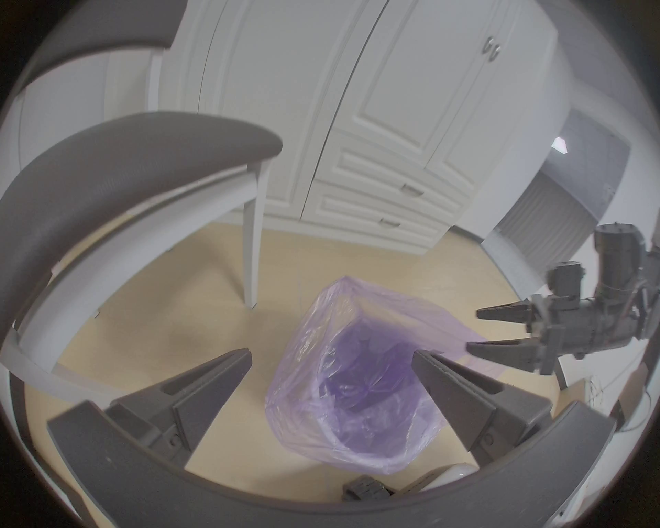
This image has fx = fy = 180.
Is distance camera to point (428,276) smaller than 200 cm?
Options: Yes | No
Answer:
Yes
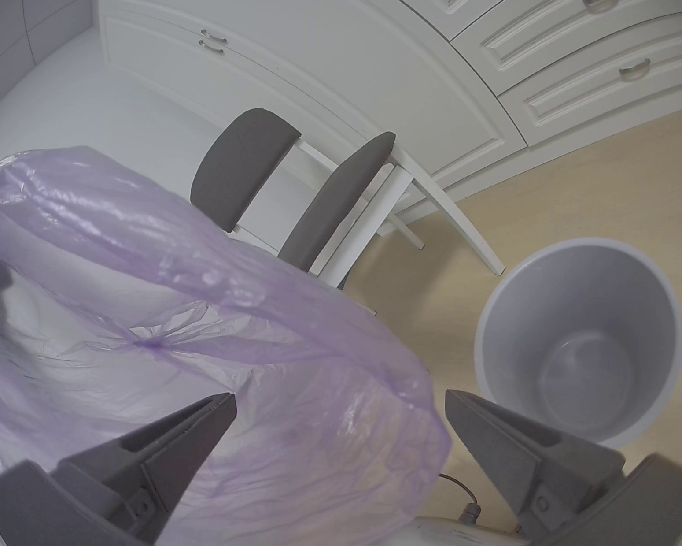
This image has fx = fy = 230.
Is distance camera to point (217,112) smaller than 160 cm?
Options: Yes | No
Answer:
Yes
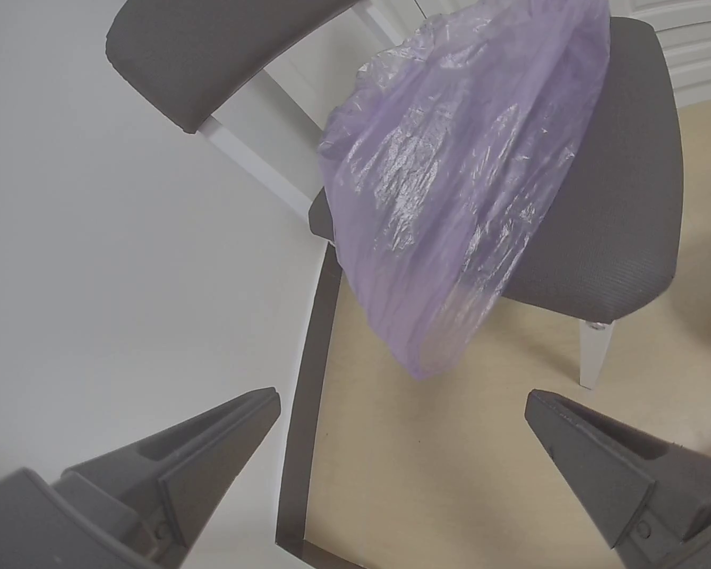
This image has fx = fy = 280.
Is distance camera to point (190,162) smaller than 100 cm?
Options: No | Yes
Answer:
Yes
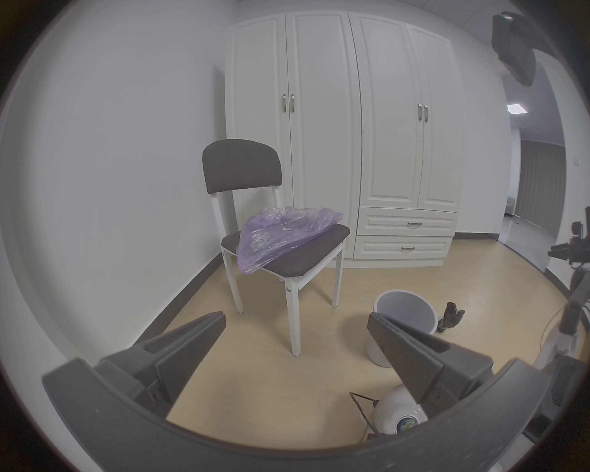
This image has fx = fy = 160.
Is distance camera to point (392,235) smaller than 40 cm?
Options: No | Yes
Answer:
No
